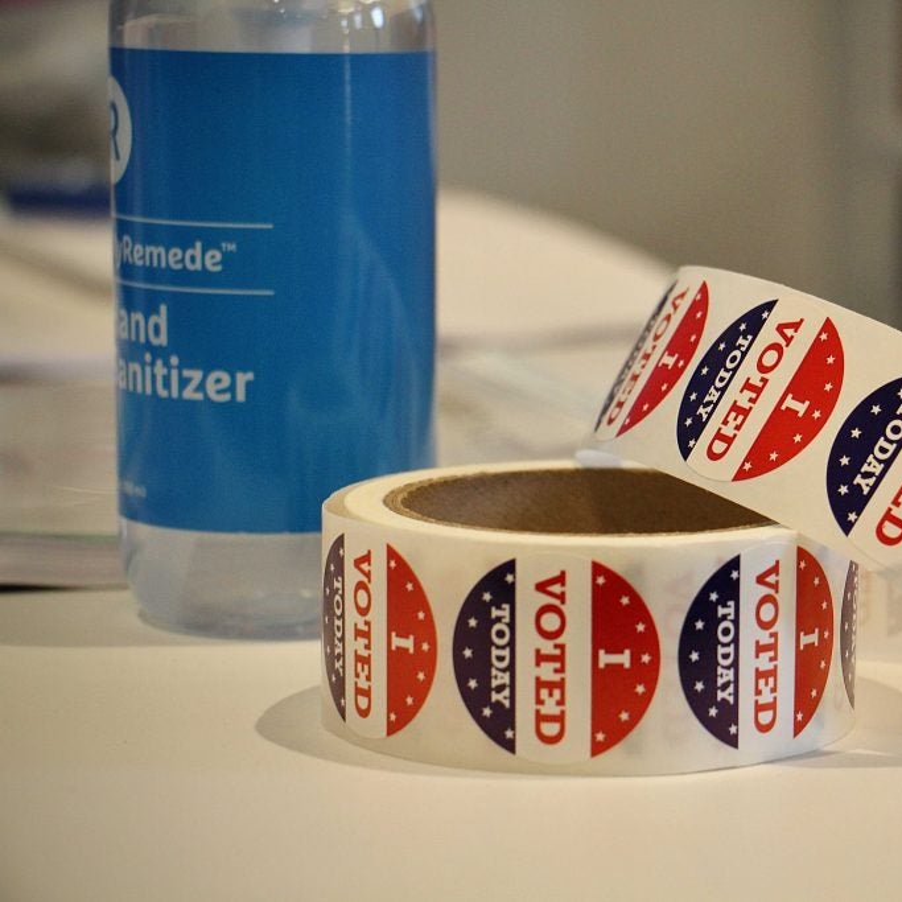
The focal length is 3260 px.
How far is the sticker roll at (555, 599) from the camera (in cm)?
56.7
